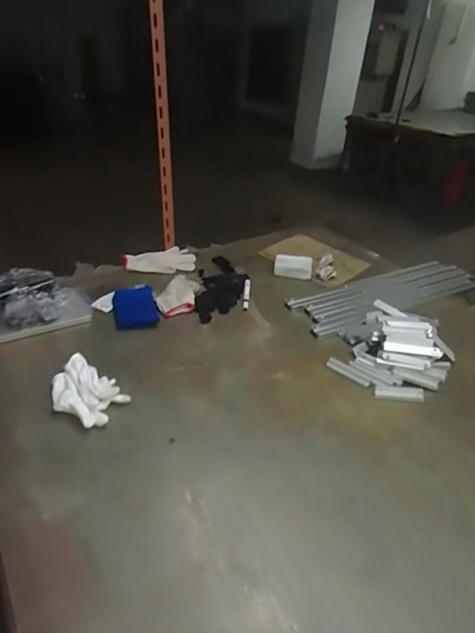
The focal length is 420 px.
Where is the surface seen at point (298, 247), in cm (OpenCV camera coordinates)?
(21.1, -23.6, 144.5)

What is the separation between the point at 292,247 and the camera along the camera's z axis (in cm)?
144.2

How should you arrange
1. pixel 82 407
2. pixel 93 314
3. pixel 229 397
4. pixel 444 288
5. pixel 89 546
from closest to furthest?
pixel 89 546 → pixel 82 407 → pixel 229 397 → pixel 93 314 → pixel 444 288

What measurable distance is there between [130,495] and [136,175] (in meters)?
0.98

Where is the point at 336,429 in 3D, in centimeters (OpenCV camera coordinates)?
(18.7, 21.2, 78.9)

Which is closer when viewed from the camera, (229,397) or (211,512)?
(211,512)

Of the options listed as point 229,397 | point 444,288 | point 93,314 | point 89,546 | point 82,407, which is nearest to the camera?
point 89,546

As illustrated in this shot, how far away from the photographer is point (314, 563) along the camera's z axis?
1.919 feet

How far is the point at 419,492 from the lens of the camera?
67.7 cm

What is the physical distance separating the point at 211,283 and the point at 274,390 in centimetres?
43.9

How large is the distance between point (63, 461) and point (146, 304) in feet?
1.61

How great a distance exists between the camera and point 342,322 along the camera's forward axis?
105.8cm

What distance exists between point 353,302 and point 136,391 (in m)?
0.61

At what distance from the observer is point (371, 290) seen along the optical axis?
3.860ft

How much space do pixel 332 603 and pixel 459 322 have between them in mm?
773

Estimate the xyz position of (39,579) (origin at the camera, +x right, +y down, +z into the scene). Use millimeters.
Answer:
(-258, 342, 547)

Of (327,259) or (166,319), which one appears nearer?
(166,319)

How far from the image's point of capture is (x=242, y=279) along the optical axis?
1.20 meters

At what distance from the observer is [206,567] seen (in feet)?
1.88

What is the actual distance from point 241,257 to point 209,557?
0.87 m

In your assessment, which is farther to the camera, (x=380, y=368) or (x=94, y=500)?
(x=380, y=368)

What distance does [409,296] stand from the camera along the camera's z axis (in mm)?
1152

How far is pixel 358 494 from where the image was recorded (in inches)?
26.43
